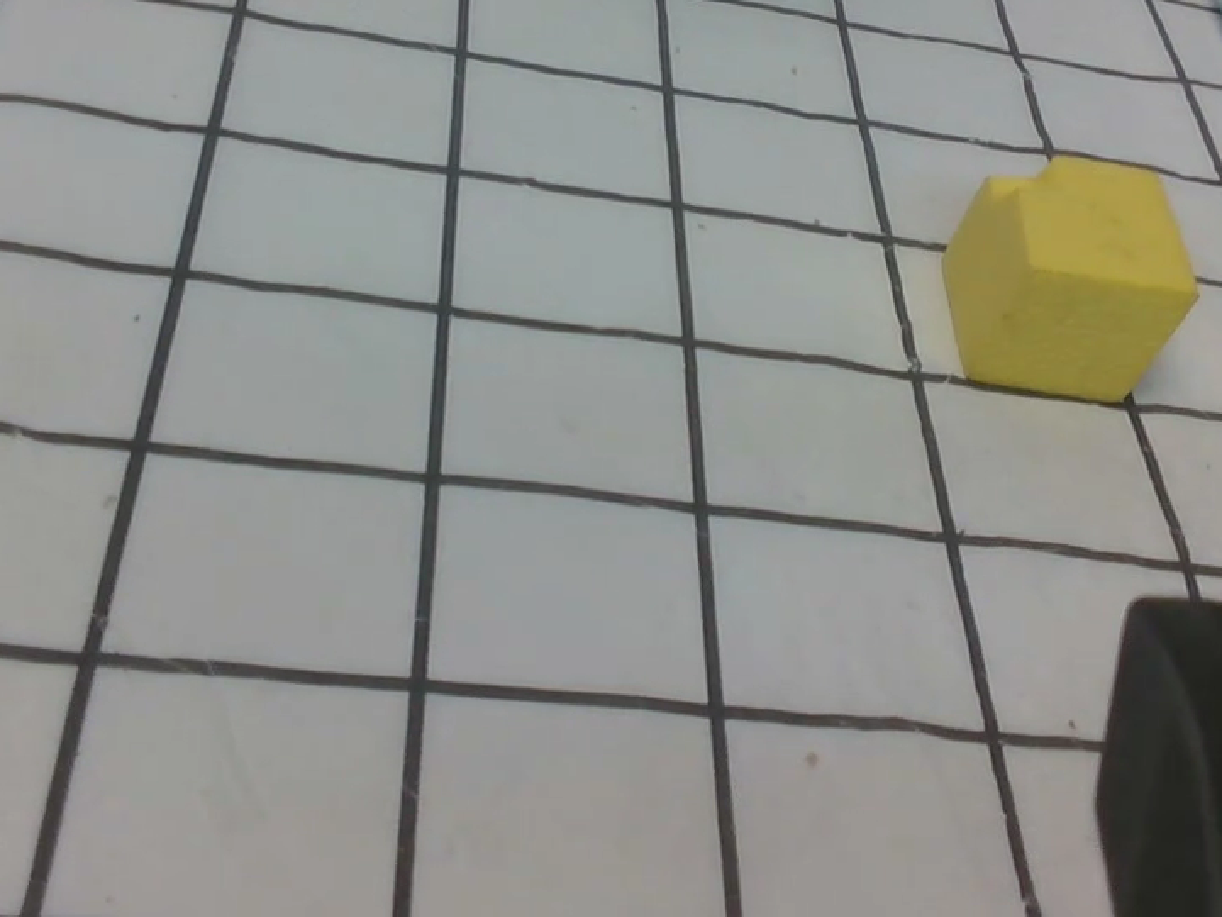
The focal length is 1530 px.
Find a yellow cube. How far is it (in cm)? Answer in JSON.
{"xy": [1073, 278], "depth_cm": 29.3}
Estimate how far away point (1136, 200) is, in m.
0.310
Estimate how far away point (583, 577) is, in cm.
25.9
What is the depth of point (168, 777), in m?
0.219
